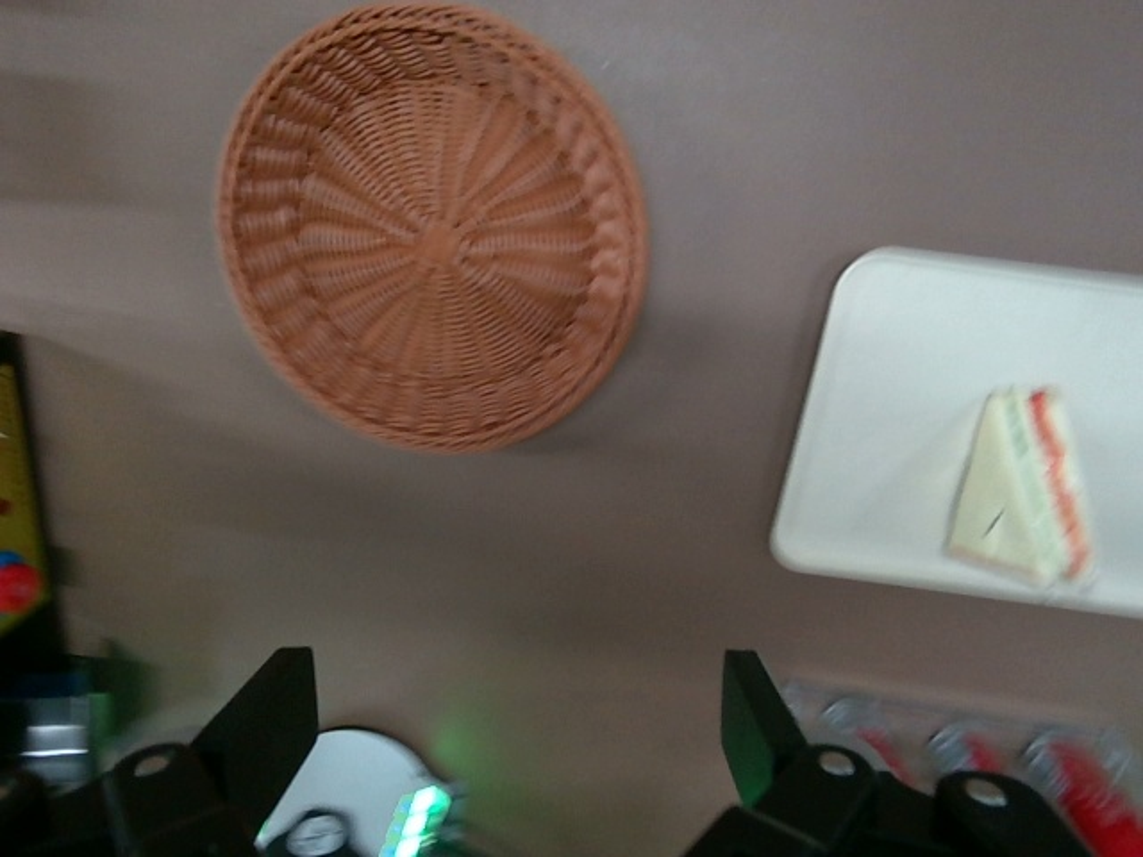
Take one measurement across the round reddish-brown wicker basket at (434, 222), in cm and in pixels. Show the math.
Actual span ≈ 28.7 cm
Edge pixels: (220, 227), (645, 227)
Span in the image = 645 - 220 = 425 px
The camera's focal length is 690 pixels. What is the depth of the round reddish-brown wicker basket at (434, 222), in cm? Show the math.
Distance = focal length * actual span / span in the image = 690 * 28.7 / 425 = 46.6 cm
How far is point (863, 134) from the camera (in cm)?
46.8
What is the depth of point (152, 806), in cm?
9.5
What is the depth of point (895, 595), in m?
0.601
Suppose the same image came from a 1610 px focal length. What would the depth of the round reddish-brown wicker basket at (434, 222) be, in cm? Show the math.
Distance = focal length * actual span / span in the image = 1610 * 28.7 / 425 = 108.7 cm
